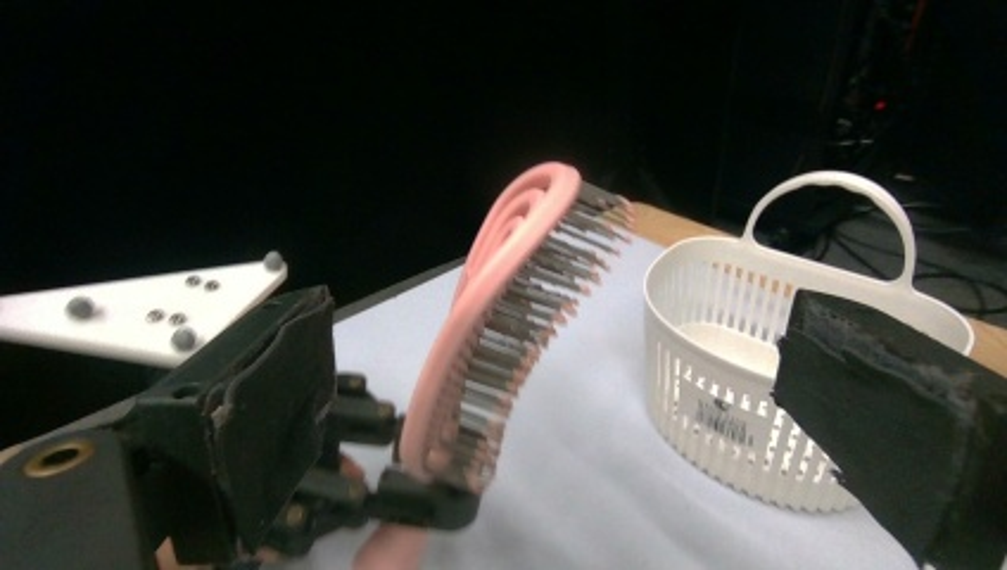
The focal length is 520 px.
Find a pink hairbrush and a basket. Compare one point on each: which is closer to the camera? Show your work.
Pink hairbrush: at (554, 224), depth ~ 13.3 cm
Basket: at (723, 281), depth ~ 35.8 cm
Depths: 13.3 < 35.8
Answer: pink hairbrush
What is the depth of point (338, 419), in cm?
22.4
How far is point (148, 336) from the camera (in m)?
0.169
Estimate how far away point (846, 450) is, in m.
0.077
